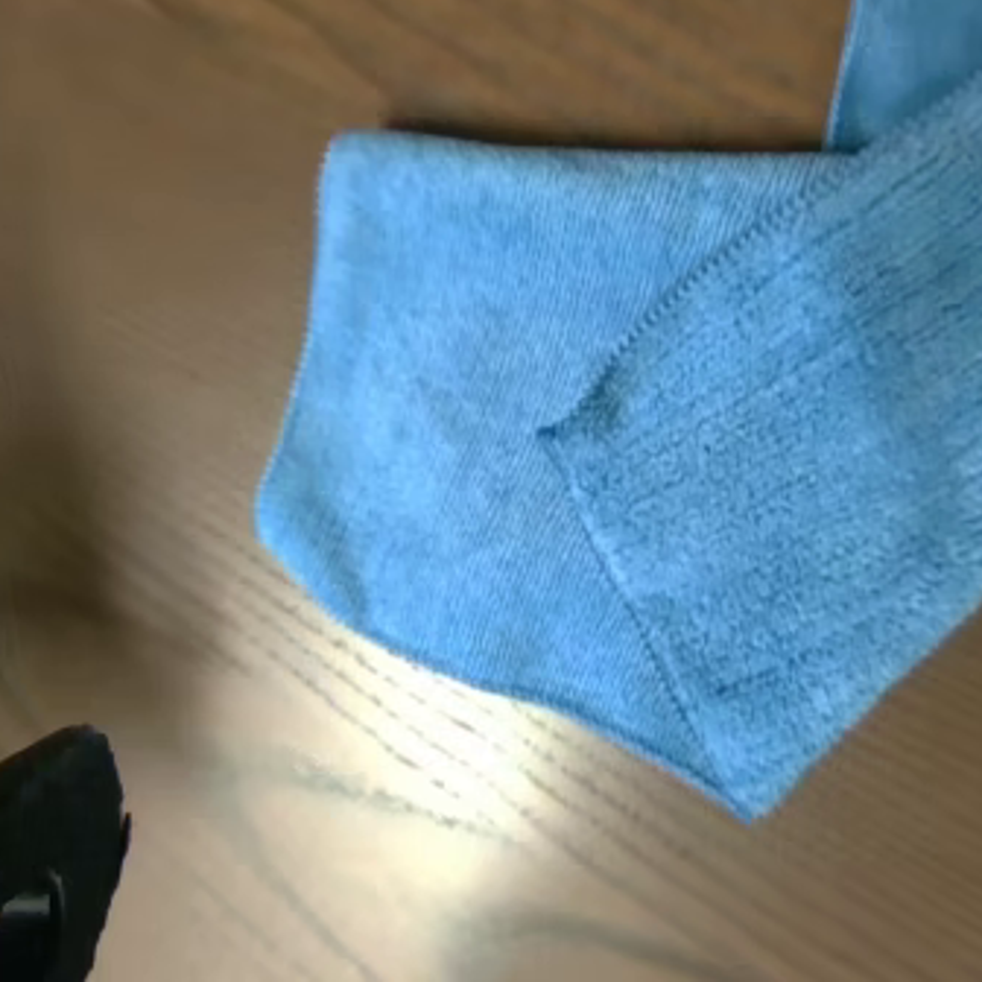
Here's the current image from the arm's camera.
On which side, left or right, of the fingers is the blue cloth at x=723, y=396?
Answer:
right
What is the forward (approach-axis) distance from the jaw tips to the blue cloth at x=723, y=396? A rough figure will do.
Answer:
14 centimetres
